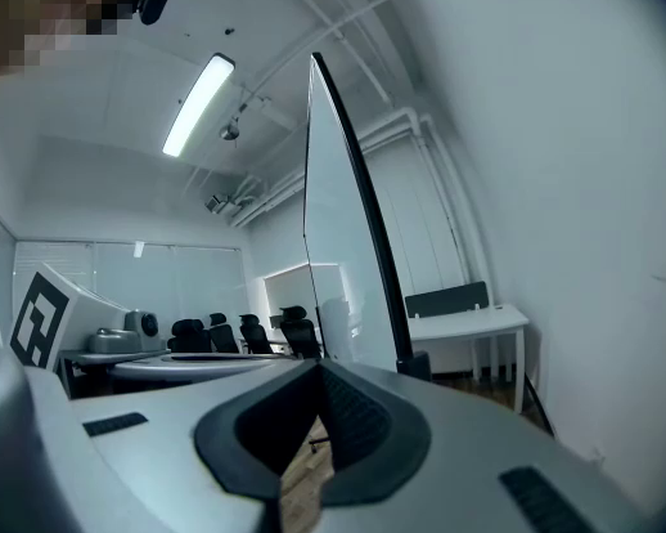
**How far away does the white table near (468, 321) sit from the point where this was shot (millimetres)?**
approx. 1415 millimetres

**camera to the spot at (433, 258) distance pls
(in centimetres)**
approx. 192.6 centimetres

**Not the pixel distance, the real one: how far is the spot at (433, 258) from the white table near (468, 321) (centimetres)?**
approx. 74.1 centimetres

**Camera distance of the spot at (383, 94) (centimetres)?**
approx. 156.9 centimetres

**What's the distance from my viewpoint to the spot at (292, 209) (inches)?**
approx. 120.2 inches

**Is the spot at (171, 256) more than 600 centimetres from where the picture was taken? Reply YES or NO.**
NO

